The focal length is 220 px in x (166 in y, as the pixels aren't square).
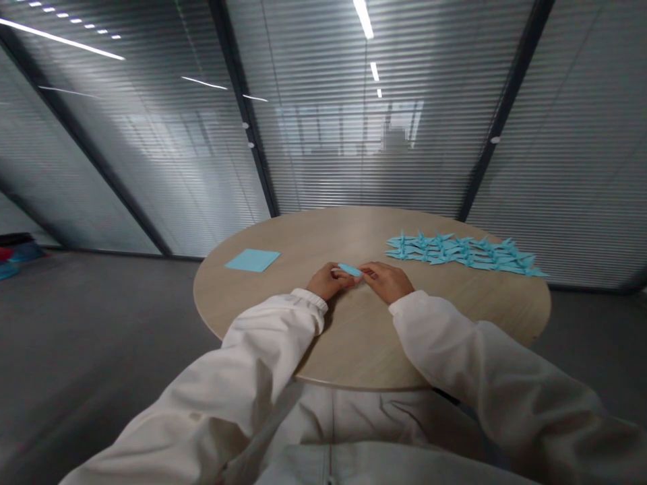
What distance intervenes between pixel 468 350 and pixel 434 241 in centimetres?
42.4

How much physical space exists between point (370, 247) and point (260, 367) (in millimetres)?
427

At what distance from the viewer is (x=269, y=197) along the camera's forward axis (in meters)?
1.310

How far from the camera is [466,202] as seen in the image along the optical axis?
103.4 centimetres

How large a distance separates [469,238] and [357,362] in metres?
0.534

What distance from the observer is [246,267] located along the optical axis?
0.556 metres

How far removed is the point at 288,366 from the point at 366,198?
109.3cm

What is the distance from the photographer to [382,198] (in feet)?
3.937

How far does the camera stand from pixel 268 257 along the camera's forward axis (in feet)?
1.938

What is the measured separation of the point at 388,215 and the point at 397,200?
20.32 inches

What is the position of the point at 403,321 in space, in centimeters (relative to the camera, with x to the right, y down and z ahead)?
(12.0, 15.7, 31.1)

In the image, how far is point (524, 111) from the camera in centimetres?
75.9

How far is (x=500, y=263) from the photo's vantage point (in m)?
0.481

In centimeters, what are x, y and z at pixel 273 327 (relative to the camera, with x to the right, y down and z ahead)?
(-6.7, 15.4, 30.2)

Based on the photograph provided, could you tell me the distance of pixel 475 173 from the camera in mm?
952

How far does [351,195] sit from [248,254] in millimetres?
794

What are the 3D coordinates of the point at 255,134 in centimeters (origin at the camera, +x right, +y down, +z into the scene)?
(-32.9, -70.4, 109.4)

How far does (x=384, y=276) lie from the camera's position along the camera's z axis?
0.350m
